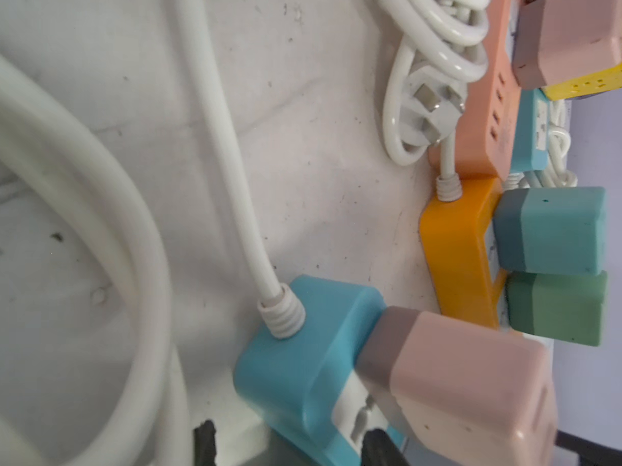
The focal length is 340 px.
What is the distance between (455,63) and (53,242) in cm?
15.8

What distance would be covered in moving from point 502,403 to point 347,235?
0.080 metres

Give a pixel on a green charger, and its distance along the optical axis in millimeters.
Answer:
[557, 307], 208 millimeters

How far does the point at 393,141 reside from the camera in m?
0.164

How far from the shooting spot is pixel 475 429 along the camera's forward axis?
9.6cm

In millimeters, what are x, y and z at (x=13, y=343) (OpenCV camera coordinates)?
(-65, 23, 70)

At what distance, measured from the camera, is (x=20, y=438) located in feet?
0.230

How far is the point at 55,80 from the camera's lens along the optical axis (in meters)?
0.073

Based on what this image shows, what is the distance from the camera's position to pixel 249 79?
10.9 centimetres

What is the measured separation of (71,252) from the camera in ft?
0.254

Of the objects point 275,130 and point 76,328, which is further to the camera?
point 275,130

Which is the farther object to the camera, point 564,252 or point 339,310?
point 564,252

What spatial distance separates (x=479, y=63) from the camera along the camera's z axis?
163 millimetres

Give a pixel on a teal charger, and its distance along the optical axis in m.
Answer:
(552, 228), 0.185 m

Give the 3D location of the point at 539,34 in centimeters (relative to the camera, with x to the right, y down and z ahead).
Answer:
(12.9, -10.4, 20.8)

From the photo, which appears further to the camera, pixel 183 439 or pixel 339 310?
pixel 339 310

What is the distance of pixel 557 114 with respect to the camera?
13.19 inches

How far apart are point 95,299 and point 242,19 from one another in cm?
8.6

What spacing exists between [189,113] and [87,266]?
4.6 centimetres
